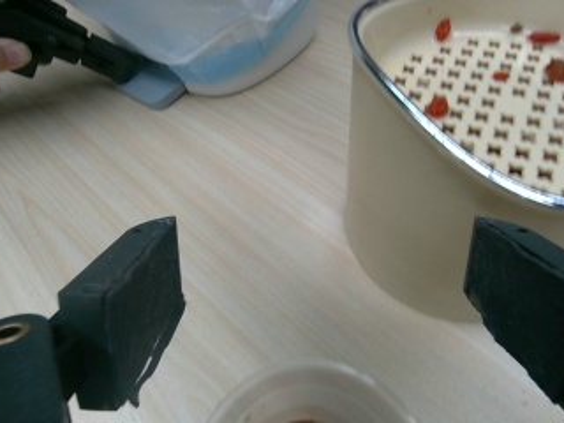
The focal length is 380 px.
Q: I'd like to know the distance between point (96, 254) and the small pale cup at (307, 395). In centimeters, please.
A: 16
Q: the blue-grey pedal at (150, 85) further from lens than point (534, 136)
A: yep
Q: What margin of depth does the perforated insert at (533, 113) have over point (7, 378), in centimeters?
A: 12
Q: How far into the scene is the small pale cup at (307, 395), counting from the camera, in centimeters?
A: 20
